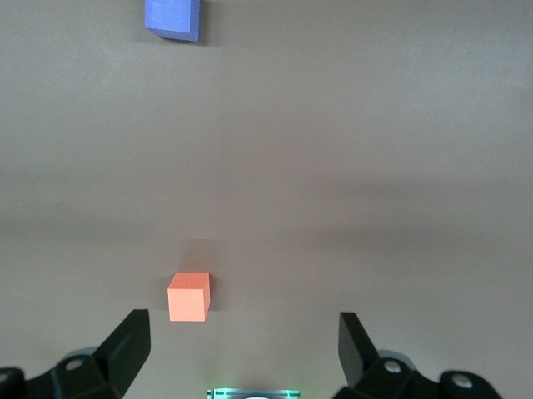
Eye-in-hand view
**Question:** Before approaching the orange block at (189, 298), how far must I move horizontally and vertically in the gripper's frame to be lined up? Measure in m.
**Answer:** Move the gripper 0.119 m to the left and 0.149 m down.

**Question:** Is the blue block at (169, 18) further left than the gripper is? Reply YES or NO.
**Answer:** YES

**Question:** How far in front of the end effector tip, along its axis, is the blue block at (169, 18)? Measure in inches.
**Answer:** The blue block at (169, 18): 11.5 in.

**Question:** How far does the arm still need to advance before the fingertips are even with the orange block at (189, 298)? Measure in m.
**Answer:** Roughly 0.365 m ahead of the tips.

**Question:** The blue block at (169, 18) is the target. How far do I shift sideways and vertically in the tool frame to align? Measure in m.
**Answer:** To center the blue block at (169, 18) on the tool axis, the gripper moves 0.117 m to the left and 0.269 m up.

